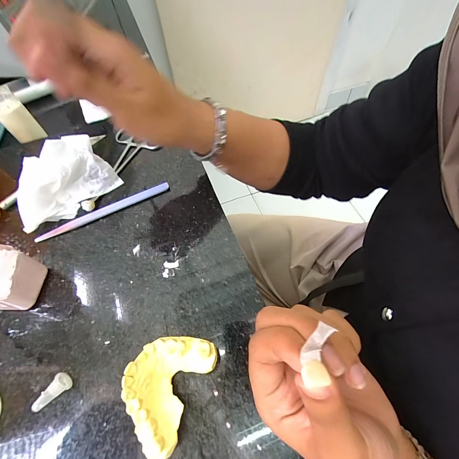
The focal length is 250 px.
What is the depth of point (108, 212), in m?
0.263
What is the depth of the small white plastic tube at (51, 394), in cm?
18.2
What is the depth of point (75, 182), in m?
0.235
